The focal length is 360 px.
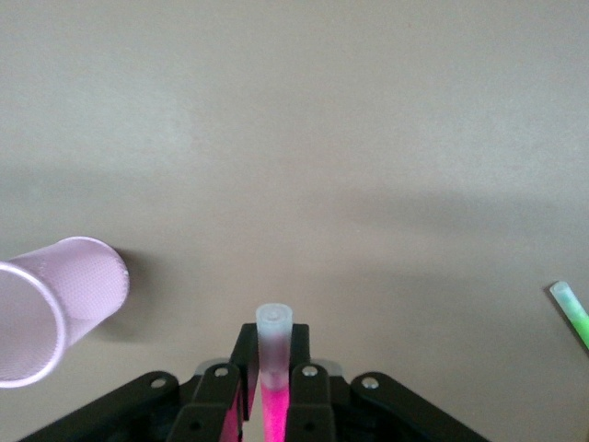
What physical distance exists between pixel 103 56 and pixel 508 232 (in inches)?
15.22

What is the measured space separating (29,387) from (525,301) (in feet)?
1.61

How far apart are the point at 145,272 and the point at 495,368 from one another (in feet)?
1.15

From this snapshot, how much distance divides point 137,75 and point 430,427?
0.32 m

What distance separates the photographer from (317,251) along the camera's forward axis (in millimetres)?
327

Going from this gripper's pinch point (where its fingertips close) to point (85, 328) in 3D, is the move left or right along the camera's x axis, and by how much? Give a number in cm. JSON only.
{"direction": "left", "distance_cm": 15.0}

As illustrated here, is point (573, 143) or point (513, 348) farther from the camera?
point (513, 348)

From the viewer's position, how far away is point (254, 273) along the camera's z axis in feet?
1.08

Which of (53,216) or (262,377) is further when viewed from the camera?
(53,216)

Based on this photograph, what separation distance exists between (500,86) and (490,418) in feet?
1.05

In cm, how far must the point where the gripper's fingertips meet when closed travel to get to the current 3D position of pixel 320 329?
18.3

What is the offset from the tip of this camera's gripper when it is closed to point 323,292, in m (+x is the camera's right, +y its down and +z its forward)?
(0.035, 0.001, 0.169)

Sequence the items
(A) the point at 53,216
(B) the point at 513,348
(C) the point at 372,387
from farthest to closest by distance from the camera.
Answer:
1. (B) the point at 513,348
2. (A) the point at 53,216
3. (C) the point at 372,387

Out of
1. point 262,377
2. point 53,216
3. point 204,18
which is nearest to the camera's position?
point 262,377

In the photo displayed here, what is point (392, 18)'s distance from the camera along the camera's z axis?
29.1 centimetres

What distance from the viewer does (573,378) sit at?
1.145 ft

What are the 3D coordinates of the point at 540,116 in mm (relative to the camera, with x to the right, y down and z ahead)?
(210, -94, 305)

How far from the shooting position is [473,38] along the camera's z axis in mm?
294

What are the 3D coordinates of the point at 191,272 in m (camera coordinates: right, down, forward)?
(-0.098, 0.044, 0.330)

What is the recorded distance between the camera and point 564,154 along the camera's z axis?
31.1 centimetres

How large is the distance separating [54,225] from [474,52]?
1.306ft

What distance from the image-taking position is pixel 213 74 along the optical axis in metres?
0.30

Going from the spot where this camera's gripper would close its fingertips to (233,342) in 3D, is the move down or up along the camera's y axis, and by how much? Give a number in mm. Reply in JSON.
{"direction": "down", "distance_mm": 51}

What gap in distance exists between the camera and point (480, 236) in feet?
1.06

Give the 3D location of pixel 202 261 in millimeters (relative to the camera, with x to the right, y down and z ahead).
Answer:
(-88, 33, 329)

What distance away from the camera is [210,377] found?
0.384 ft

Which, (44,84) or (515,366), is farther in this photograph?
(515,366)
